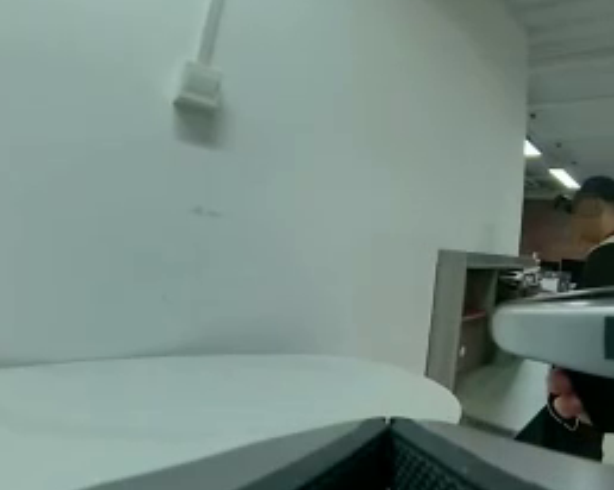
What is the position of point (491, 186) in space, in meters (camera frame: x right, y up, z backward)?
(0.936, 0.308, -1.660)

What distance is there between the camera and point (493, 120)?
165.3cm

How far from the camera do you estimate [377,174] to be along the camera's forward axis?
113.8cm

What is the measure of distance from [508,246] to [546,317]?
6.628ft

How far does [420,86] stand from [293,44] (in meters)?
0.578

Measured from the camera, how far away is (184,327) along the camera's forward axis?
807 mm

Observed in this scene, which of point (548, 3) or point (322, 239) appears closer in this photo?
point (322, 239)

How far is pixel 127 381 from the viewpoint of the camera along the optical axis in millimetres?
631

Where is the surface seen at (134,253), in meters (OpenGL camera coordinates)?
(-0.359, -0.017, -0.738)

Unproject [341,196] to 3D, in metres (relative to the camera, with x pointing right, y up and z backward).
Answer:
(0.099, 0.145, -1.053)

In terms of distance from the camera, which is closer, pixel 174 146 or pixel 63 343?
pixel 63 343

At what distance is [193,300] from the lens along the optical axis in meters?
0.818

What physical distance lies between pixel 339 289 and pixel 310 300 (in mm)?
108

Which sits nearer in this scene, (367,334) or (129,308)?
(129,308)

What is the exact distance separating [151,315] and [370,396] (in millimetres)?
486

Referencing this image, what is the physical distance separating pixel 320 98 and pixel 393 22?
487mm

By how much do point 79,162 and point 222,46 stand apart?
1.349ft

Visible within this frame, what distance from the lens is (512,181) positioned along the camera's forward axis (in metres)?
1.852

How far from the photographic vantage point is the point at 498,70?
1.663 m

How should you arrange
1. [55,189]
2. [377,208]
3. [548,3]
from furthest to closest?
[548,3] > [377,208] > [55,189]

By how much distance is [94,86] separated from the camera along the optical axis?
2.153ft

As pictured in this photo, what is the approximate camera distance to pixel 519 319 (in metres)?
0.138

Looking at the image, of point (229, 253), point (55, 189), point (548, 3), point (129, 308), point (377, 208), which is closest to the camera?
point (55, 189)
